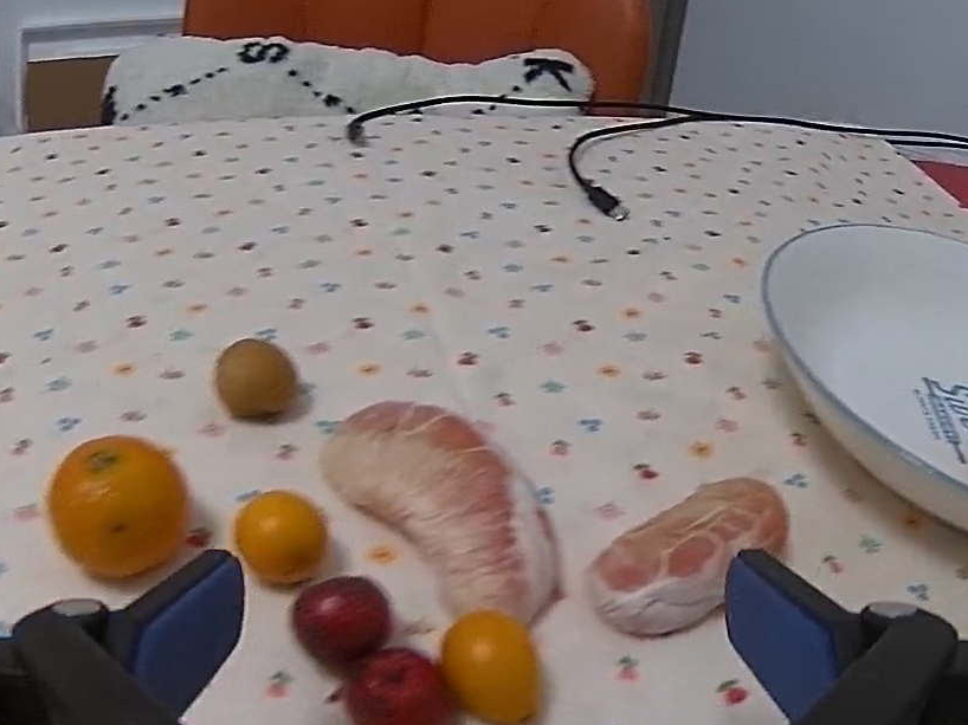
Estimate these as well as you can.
Operator: Scanning upward from the bottom edge of the image, which of the long peeled pomelo segment or the small brown fruit at column 255, row 377 do you hit first?
Robot: the long peeled pomelo segment
Operator: To give the long peeled pomelo segment more sideways clearance from the small brown fruit at column 255, row 377, which way should the long peeled pomelo segment be slid in the image, left or right?
Robot: right
Operator: Treated as a south-up map, would the long peeled pomelo segment lie to the south of the small brown fruit at column 255, row 377?
Robot: no
Operator: Suppose the image is rotated so its left edge becomes the top edge. Would the long peeled pomelo segment be below or above the small brown fruit at column 255, row 377?
Robot: below
